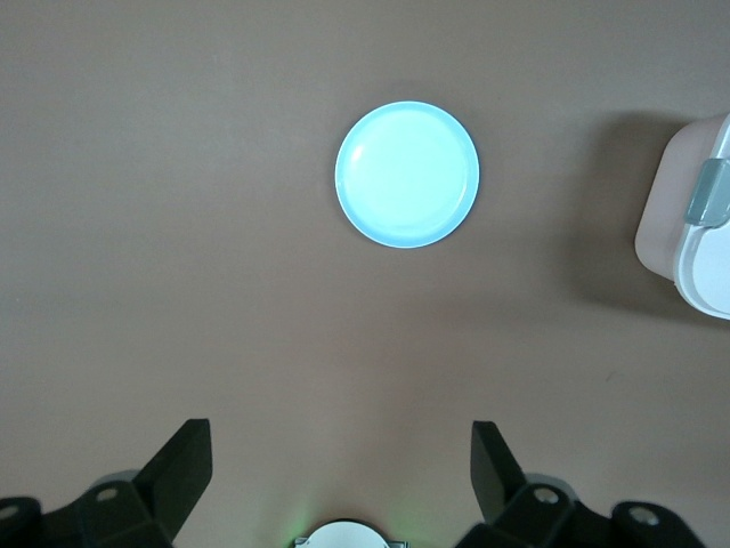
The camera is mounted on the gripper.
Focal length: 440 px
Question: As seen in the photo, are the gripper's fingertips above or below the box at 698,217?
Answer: below

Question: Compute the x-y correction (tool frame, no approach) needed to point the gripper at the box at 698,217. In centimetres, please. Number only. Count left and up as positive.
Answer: -33.7, 9.9

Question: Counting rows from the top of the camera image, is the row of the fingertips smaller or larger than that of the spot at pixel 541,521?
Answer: smaller

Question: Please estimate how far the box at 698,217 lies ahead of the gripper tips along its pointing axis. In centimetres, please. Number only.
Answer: 28.1

